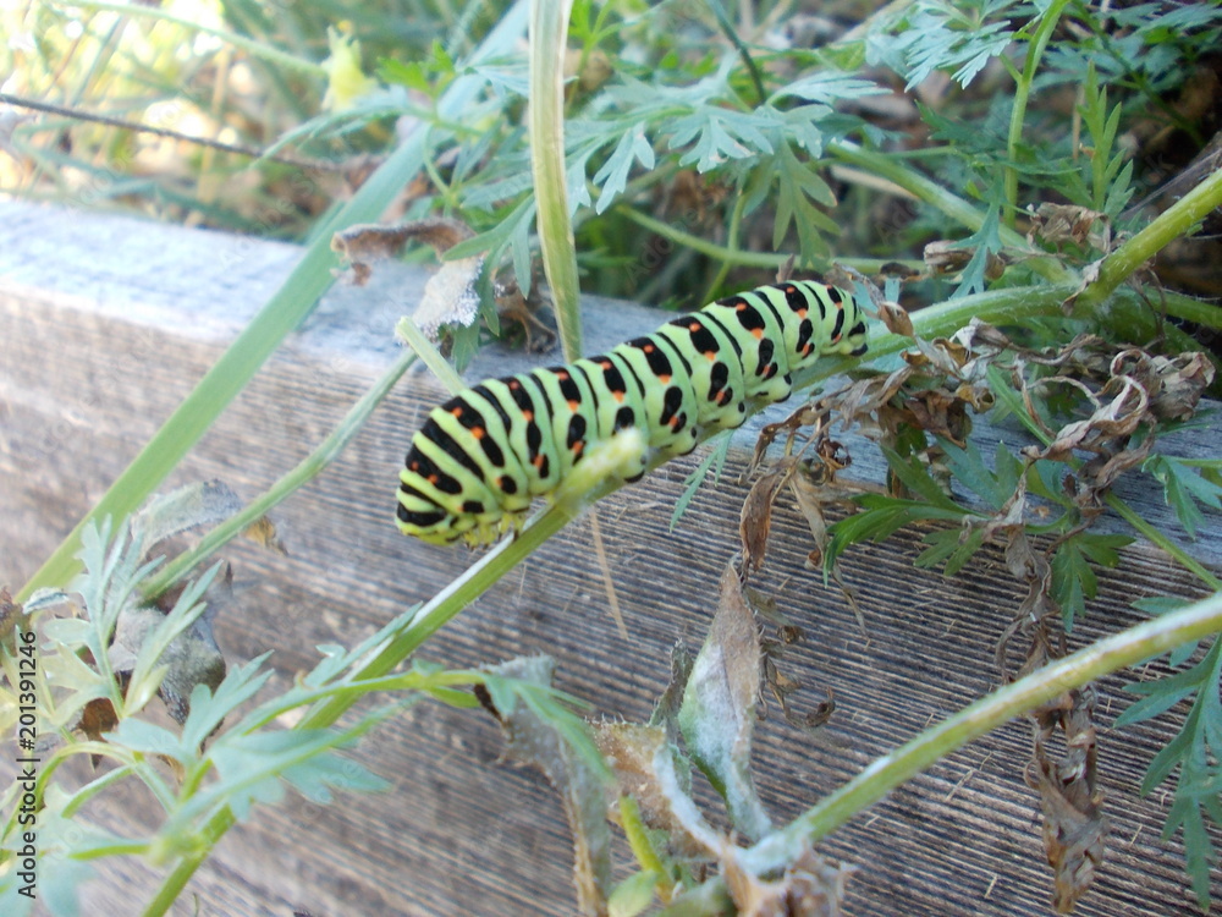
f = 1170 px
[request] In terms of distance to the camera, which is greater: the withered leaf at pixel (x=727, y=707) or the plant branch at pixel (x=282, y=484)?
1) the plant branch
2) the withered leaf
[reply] 1
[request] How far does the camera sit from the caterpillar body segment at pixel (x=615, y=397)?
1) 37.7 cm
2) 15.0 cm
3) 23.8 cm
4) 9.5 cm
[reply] 4
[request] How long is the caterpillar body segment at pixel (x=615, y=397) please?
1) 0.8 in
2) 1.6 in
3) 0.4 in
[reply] 2
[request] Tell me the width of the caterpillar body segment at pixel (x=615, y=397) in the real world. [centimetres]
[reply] 1.0 cm
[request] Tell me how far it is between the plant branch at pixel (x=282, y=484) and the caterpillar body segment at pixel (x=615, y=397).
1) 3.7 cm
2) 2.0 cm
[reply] 1
